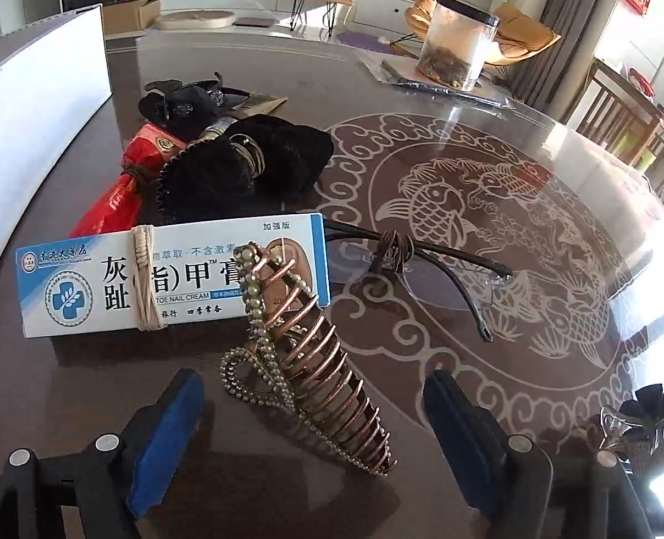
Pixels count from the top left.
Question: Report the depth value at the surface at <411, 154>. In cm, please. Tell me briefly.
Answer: About 27.0 cm.

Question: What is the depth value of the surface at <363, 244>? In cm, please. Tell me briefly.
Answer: 19.8 cm.

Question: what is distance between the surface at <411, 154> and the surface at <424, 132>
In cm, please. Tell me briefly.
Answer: They're about 5.3 cm apart.

